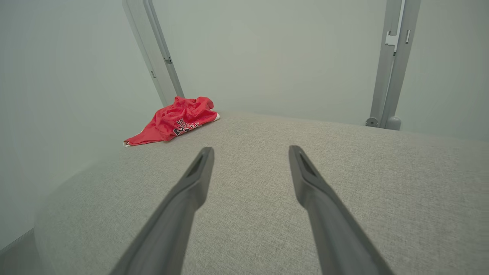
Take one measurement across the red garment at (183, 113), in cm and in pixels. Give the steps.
Physical size ≈ 23.9 cm
Edge pixels: (139, 133), (212, 101)
Apparent size = √((212 − 139)² + (133 − 101)²) = 80 px
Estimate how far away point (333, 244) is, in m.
0.060
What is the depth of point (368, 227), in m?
0.195
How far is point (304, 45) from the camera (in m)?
0.640
